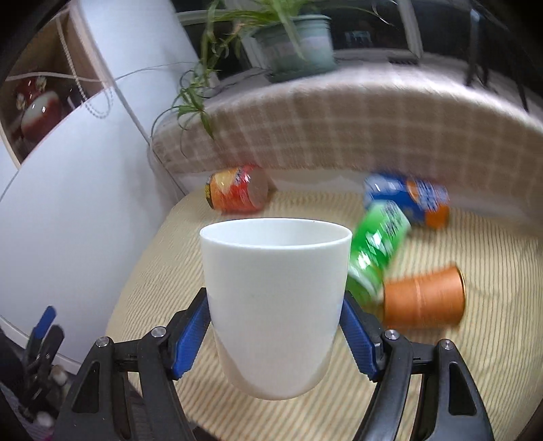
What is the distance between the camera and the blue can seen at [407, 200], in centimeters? Looks like 24.1cm.
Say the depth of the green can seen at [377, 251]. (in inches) The camera is 8.2in from the green can seen at [377, 251].
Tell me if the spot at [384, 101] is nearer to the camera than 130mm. No.
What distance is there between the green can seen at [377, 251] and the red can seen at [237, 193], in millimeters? ~256mm
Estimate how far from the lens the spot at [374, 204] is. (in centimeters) 25.9cm, roughly.
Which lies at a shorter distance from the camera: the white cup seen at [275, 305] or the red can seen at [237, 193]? It's the white cup.
